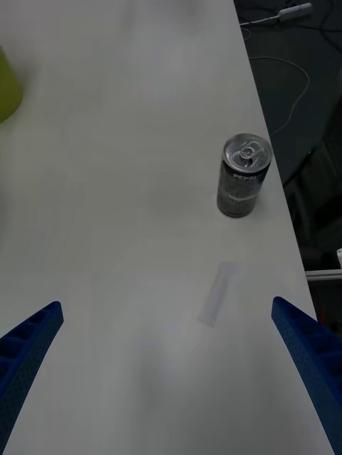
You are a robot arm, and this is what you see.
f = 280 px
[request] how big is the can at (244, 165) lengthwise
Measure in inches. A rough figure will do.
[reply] 4 inches
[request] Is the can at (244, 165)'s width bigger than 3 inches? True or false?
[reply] false
